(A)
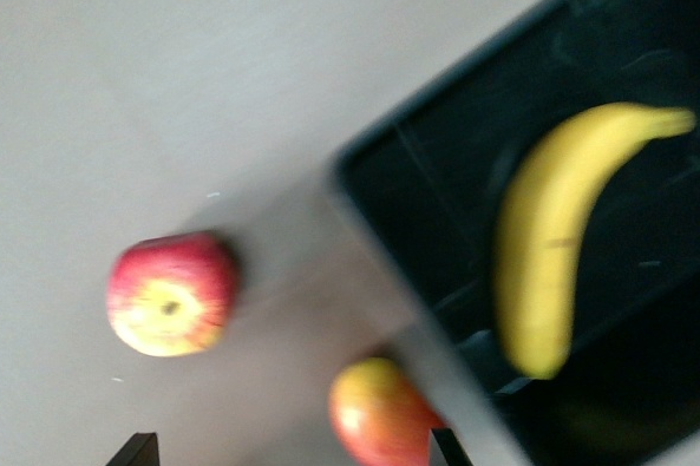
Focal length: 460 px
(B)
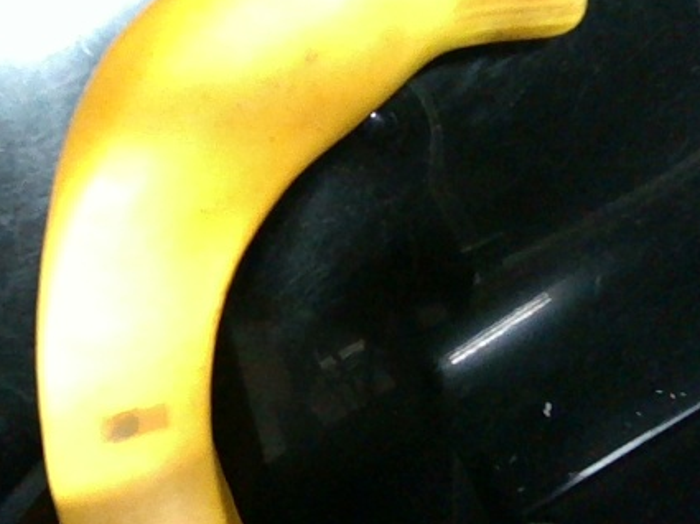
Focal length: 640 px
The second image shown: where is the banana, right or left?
Left
